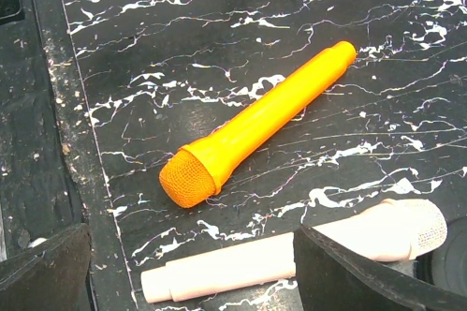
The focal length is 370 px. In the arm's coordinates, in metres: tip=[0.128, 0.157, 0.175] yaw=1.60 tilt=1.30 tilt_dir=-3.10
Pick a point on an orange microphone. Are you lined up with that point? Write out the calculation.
Orange microphone: at (194, 176)
Where the gripper would land if lowered vertically: (198, 289)
Offset right in the image: about -0.004 m
Offset up in the image: about 0.084 m
Image right, in the arm's axes = (cos(yaw), sin(yaw)) = (cos(1.60), sin(1.60)) = (-0.029, 1.000)
Image up, in the arm's axes = (-sin(yaw), cos(yaw)) = (-1.000, -0.029)
Move = offset right * image right + offset up * image up = -0.004 * (-0.029, 1.000) + 0.084 * (-1.000, -0.029) = (-0.084, -0.006) m
Target = tip + move = (0.128, 0.157) + (-0.084, -0.006) = (0.044, 0.151) m
Distance to move = sqrt((-0.084)^2 + (-0.006)^2) = 0.084 m
Lined up (within 0.02 m)? 0.084 >= 0.02, so no
